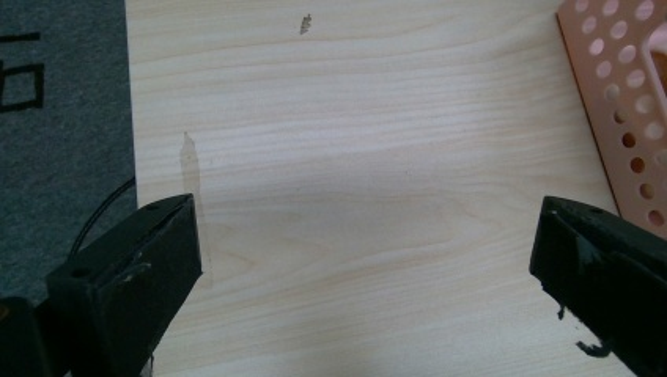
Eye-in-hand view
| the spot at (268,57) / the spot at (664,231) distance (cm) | 24 |
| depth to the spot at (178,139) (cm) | 20 |
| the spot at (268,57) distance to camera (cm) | 21 |
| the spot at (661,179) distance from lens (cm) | 18 |
